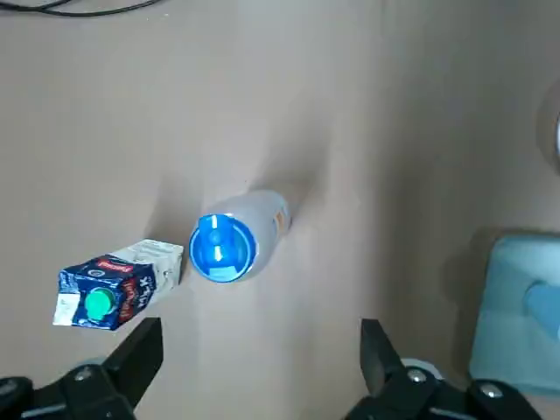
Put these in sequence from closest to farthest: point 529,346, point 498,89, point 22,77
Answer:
point 498,89 < point 529,346 < point 22,77

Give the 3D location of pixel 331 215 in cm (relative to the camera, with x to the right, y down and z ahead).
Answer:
(7.9, 0.1, 54.5)

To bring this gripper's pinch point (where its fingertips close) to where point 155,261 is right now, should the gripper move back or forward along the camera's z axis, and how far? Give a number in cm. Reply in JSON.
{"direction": "forward", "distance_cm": 34.3}

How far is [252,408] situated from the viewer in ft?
1.982

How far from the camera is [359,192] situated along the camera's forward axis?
53.6cm

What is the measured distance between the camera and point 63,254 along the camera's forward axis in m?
0.608

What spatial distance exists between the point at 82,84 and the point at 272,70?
12.65 inches

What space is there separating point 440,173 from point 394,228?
10.9 cm

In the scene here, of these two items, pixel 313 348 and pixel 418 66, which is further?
pixel 313 348

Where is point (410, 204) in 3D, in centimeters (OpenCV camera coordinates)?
(20.2, -1.6, 52.9)

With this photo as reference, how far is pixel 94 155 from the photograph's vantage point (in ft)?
1.893

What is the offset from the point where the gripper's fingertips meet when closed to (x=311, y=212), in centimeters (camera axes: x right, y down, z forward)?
(5.6, -5.5, 39.2)

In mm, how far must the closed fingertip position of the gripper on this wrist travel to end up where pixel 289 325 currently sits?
443

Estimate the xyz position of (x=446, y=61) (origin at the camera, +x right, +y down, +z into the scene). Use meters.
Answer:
(0.244, -0.226, 0.497)

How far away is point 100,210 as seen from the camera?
0.589 m

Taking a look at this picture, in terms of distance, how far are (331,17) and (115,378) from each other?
0.547 meters

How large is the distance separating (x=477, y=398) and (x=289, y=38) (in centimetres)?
53.7

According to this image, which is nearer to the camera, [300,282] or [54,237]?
[300,282]

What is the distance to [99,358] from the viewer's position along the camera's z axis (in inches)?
24.70

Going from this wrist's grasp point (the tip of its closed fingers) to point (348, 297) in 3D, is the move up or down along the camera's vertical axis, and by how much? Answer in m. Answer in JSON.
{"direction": "down", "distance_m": 0.086}

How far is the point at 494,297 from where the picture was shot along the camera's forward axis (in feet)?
1.722

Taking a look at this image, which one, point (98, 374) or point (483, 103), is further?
point (483, 103)

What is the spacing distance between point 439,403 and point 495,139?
0.524 meters

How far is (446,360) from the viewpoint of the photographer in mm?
553

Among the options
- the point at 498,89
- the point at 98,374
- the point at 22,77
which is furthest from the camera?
the point at 22,77

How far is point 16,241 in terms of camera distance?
0.615 meters

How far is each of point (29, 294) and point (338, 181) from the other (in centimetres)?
60.1
